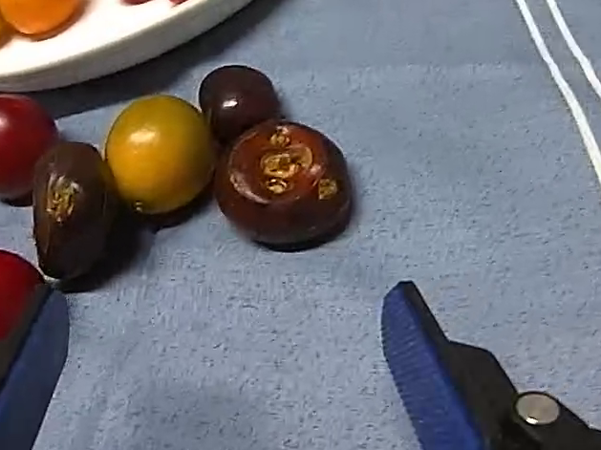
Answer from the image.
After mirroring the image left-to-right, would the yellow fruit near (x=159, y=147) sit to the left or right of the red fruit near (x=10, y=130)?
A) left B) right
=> A) left
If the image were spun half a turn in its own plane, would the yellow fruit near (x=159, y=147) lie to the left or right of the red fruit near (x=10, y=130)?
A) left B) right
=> A) left
